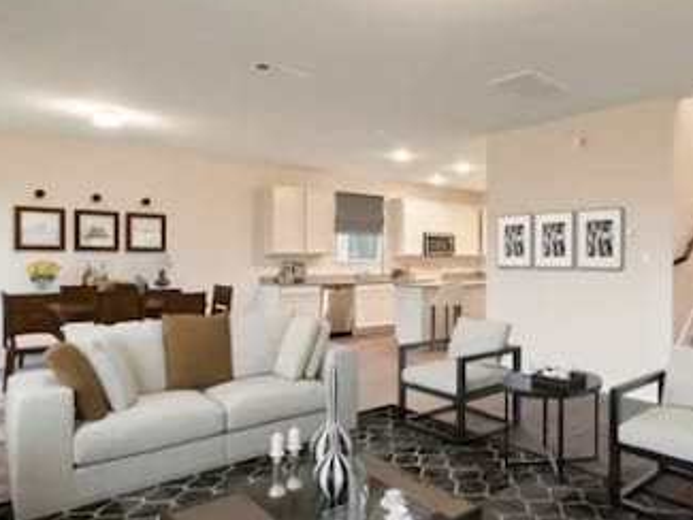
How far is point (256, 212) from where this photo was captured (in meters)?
9.01

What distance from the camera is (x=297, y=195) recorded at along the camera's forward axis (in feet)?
29.3

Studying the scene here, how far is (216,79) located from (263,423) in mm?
2762

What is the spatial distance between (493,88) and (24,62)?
3.53 metres

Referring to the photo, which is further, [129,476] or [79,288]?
[79,288]

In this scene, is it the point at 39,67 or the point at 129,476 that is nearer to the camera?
the point at 129,476

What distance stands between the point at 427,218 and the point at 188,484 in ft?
24.2

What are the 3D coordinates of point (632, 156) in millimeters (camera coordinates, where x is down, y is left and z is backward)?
(-973, -2673, -4757)

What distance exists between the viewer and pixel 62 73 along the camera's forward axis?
194 inches

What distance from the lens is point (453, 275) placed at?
10741 millimetres

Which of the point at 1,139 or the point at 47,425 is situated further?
the point at 1,139

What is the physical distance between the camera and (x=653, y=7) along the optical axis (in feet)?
9.30

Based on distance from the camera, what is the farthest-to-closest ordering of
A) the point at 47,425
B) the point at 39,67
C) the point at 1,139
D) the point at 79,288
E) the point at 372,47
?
1. the point at 1,139
2. the point at 79,288
3. the point at 39,67
4. the point at 372,47
5. the point at 47,425

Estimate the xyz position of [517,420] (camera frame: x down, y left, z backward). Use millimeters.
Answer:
(1252, -1347, -4156)

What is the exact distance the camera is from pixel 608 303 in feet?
16.2

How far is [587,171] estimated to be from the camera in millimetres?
5156

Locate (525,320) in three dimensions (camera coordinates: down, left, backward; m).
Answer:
(0.66, -1.97, -5.79)

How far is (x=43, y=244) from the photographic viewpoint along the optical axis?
7535 millimetres

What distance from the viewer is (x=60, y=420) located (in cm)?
326

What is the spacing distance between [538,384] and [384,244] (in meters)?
6.95

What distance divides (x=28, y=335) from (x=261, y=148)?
3336mm

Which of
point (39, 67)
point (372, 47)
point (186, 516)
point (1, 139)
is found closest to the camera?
point (186, 516)

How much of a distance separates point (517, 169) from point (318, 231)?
401 cm
